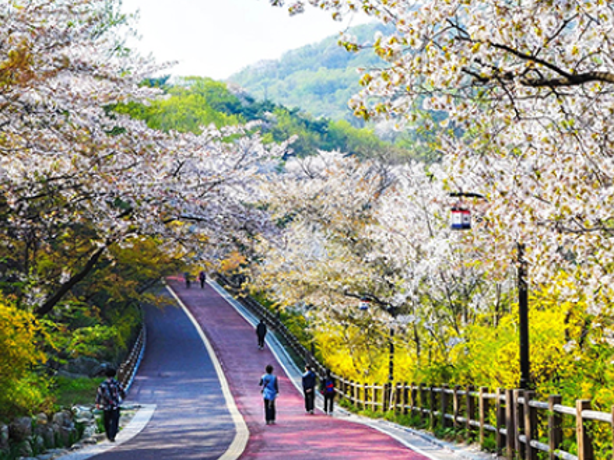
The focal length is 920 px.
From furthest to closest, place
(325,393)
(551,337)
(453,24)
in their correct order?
(325,393), (551,337), (453,24)

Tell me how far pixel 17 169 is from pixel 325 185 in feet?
106

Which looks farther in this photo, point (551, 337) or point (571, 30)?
point (551, 337)

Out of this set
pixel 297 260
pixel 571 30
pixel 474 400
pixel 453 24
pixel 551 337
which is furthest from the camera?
pixel 297 260

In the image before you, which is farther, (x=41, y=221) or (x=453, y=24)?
(x=41, y=221)

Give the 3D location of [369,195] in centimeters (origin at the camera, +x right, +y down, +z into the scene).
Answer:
(302, -168, 4454)

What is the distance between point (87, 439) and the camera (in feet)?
71.0

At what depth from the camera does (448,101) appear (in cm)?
781

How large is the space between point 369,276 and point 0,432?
21631 millimetres

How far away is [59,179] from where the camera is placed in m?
15.8

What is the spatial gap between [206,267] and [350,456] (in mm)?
9202

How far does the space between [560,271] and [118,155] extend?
31.8 feet

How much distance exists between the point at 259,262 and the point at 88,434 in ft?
129

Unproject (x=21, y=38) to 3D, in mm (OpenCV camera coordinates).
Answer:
(-4013, -2696, 12801)

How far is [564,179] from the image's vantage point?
8657 mm

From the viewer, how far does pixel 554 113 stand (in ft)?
32.2

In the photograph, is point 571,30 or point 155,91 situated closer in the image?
point 571,30

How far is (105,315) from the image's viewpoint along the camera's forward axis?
51.3 m

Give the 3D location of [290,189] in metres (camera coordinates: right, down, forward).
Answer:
(-0.87, -2.09, 47.50)

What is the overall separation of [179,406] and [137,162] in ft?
54.9

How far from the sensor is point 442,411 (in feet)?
71.6

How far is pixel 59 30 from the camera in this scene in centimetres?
1408

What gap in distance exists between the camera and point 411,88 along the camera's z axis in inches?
311
